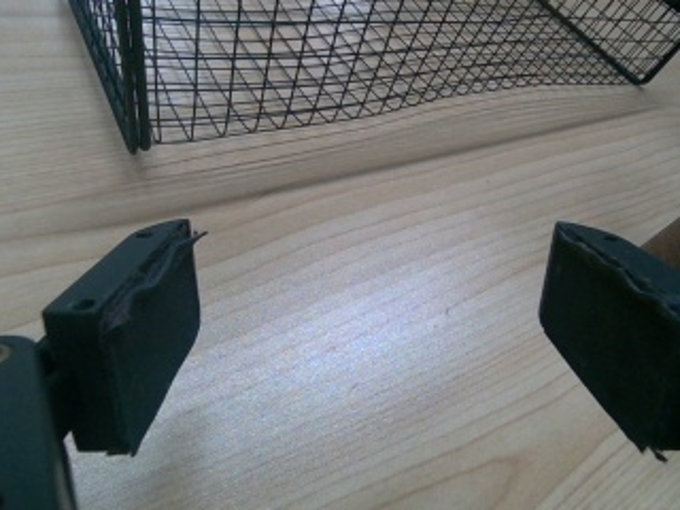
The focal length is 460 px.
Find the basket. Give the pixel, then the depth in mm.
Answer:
(370, 64), 266 mm

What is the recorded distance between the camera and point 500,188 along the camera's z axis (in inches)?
9.15

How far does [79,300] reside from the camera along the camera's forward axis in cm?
6.9

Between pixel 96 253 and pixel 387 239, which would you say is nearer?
pixel 96 253

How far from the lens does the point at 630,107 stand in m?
0.33

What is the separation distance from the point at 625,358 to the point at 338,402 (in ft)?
0.30

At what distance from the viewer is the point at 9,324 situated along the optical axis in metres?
0.14

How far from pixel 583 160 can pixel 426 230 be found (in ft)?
0.43

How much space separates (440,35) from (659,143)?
164 millimetres

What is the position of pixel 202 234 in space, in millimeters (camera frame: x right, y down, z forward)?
(-49, -7, 167)

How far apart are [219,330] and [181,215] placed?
0.166 feet

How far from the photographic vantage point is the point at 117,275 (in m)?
0.08

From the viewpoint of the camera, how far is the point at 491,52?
31.6cm

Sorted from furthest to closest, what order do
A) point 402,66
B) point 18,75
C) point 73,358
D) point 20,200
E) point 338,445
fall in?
point 402,66 → point 18,75 → point 20,200 → point 338,445 → point 73,358

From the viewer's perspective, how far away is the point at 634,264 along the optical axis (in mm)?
82

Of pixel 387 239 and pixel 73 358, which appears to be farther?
pixel 387 239

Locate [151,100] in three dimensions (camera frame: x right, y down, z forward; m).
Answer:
(-0.085, -0.070, 0.208)

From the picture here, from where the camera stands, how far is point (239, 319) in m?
0.16
